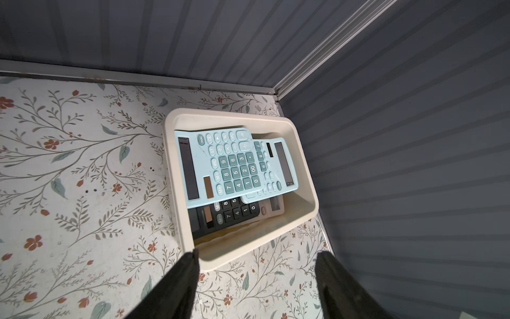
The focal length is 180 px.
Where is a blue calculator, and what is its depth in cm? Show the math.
Position in the image: (232, 165)
Endpoints: (233, 127), (239, 197)
Size in the image = sqrt((239 - 233)^2 + (197 - 127)^2) = 70 px
Actual size ≈ 12.0 cm
Distance = focal length * actual size / size in the image = 180 * 12.0 / 70 = 30.9 cm
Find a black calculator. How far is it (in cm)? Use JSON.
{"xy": [220, 215], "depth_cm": 30.4}
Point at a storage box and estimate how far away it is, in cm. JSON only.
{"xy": [229, 247], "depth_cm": 25.8}
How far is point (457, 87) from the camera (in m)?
0.383
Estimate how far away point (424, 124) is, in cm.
43.0
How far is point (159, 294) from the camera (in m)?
0.066
